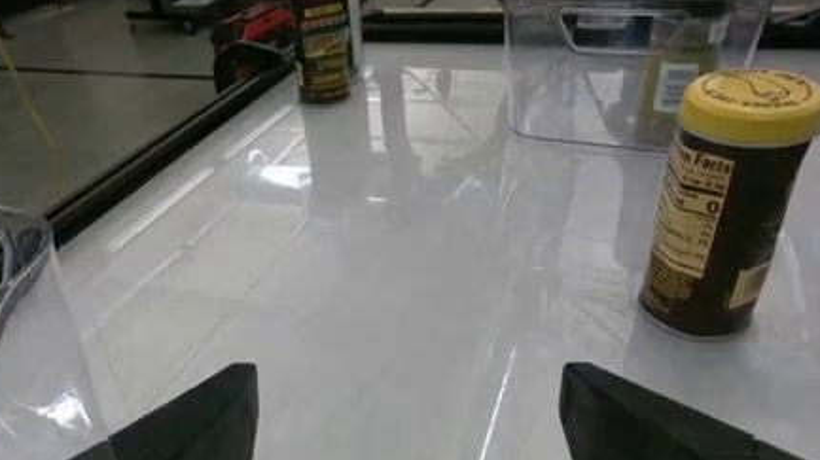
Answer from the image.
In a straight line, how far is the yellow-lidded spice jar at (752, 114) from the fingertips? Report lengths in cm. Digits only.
18.8

